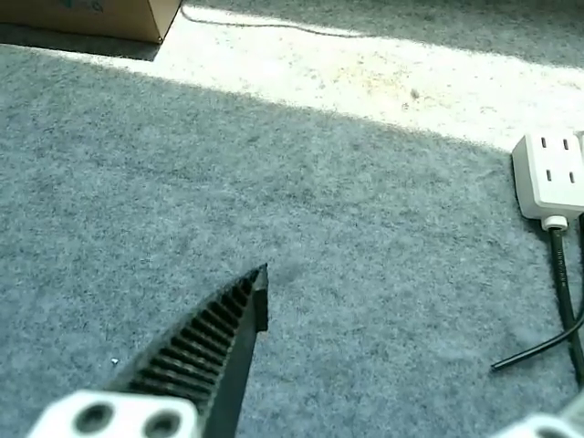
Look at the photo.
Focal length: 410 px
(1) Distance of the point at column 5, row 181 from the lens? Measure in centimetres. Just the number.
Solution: 24.0
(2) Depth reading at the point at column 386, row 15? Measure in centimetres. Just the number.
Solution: 31.5
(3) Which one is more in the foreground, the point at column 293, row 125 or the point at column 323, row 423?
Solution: point at column 323, row 423
